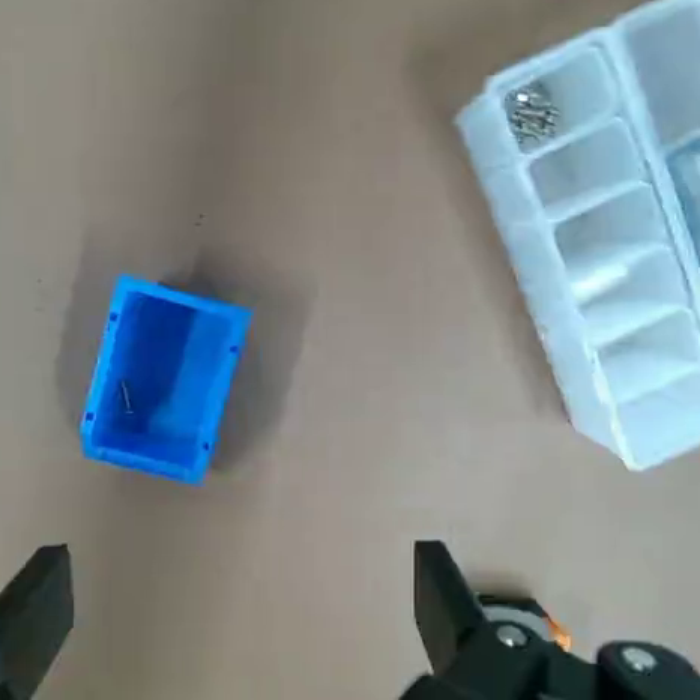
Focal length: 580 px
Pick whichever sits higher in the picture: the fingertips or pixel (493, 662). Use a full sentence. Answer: The fingertips are higher in the picture.
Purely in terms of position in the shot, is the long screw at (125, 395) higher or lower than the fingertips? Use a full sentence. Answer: In the shot, the long screw at (125, 395) appears higher than the fingertips.
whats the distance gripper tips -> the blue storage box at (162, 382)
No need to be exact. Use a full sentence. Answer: The distance separating the blue storage box at (162, 382) from the fingertips is 0.43 meters.
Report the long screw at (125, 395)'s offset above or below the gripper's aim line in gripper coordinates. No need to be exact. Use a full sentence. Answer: The up/down offset of the long screw at (125, 395) from the tool axis, in the tool frame, is 0.04 meters down.
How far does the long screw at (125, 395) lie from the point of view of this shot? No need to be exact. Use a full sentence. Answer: Along the camera's viewing axis, the long screw at (125, 395) is 0.56 meters out.
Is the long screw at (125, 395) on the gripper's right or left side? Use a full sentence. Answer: To grasp the long screw at (125, 395), the jaws have to slide left.
